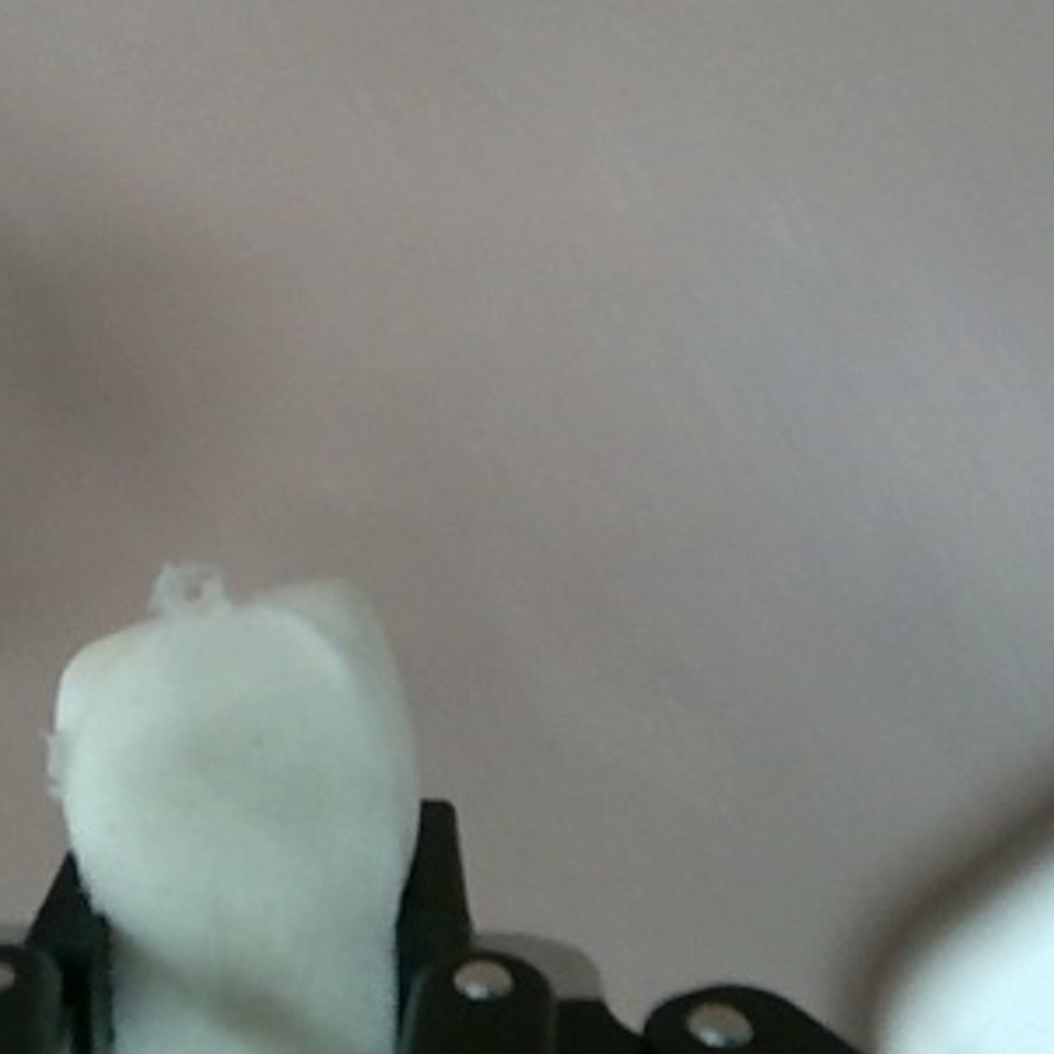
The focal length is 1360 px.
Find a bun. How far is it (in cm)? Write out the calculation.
Location: (236, 877)
Opposite edges: (92, 903), (400, 903)
Apparent span = 400 - 92 = 308 px
True span ≈ 3.1 cm
Distance = focal length · true span / apparent span = 1360 · 3.1 / 308 = 13.7 cm
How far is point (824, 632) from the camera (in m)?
0.24
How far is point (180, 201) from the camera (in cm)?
20.7
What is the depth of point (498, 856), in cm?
24.6
